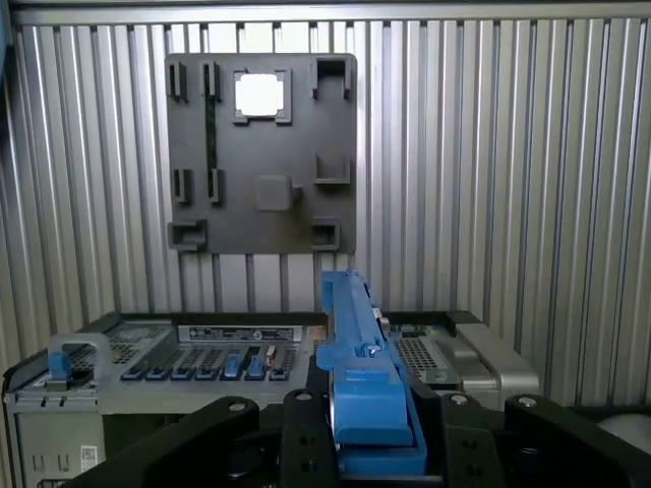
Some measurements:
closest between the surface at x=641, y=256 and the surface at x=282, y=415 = surface at x=282, y=415
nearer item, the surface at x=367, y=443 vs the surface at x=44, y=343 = surface at x=367, y=443
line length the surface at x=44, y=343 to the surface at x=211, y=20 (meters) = 0.420
